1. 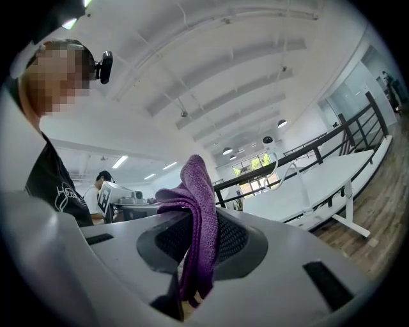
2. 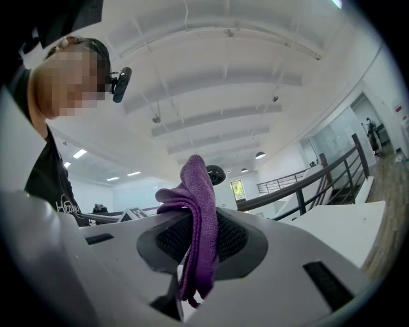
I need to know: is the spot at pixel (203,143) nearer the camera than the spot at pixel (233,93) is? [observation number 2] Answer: No
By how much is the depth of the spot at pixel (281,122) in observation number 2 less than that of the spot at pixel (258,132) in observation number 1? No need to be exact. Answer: 2.8 m
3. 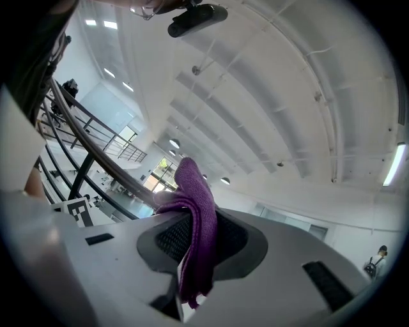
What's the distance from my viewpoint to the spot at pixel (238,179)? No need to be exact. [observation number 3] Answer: Roughly 6.6 m
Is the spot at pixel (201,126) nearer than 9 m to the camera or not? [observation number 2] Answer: Yes
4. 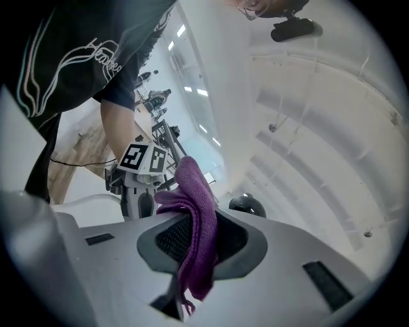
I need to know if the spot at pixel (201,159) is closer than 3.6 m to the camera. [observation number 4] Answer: No
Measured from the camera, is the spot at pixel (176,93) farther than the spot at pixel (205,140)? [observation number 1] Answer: No
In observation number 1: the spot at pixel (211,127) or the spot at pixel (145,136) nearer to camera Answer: The spot at pixel (145,136)
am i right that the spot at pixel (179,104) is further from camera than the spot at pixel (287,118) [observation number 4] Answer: Yes
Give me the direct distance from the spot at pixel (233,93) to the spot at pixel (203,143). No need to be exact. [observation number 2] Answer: Roughly 3.0 m
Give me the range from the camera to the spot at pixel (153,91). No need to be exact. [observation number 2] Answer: Roughly 2.1 m
